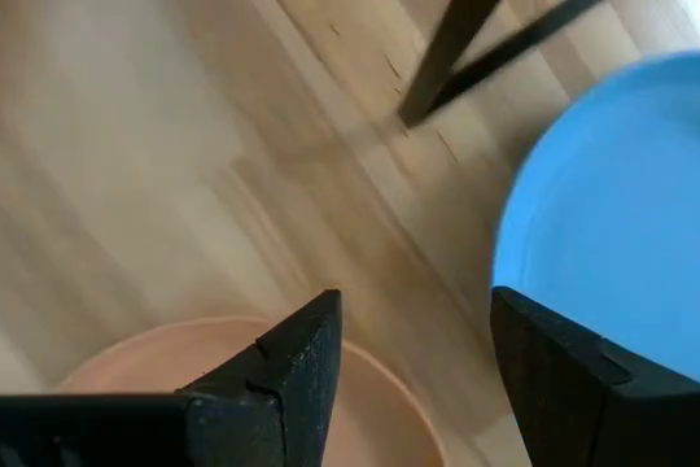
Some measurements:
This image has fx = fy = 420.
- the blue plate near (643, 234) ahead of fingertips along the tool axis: 10 cm.
